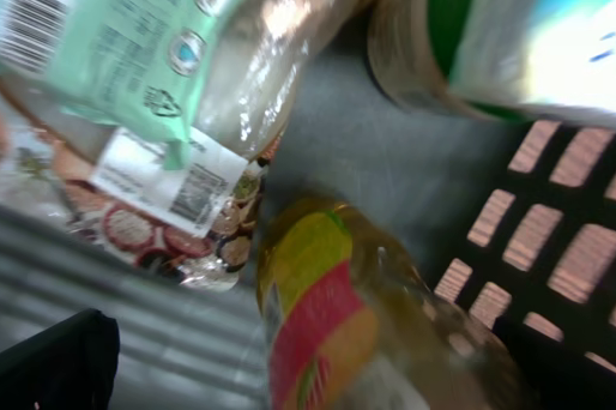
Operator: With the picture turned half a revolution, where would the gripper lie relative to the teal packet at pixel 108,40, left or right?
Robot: Left.
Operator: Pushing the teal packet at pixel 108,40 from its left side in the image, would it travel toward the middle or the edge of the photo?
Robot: The middle.
